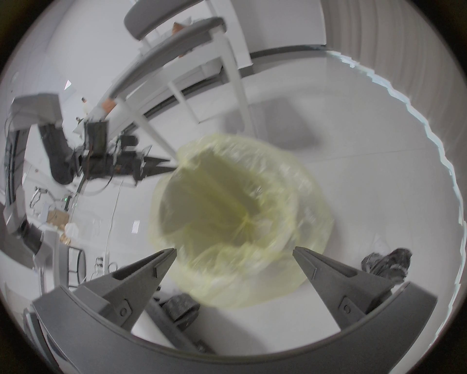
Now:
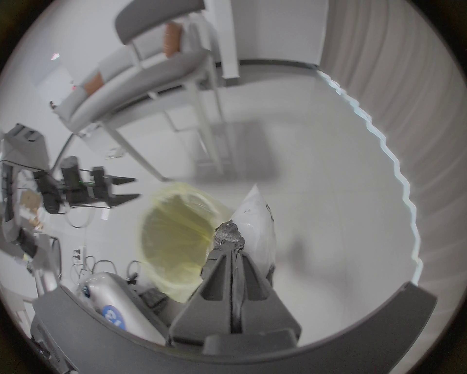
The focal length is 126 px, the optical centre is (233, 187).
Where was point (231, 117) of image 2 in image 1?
[254, 99]
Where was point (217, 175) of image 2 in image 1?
hidden
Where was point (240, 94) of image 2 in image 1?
[257, 80]
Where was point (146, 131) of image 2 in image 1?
[168, 128]
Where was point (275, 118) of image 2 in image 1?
[299, 93]
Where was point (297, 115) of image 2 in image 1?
[320, 88]
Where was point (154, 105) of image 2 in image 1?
[172, 107]
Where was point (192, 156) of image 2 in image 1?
hidden
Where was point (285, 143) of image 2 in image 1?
[317, 112]
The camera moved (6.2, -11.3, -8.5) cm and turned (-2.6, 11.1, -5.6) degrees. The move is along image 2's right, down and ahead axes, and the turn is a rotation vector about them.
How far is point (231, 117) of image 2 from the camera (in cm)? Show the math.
Match in image 1: (254, 99)
Lens distortion: too large to triangulate
Depth by eye: about 76.0 cm
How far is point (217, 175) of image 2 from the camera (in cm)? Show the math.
Match in image 1: hidden, so can't triangulate
Depth by eye: about 58.8 cm
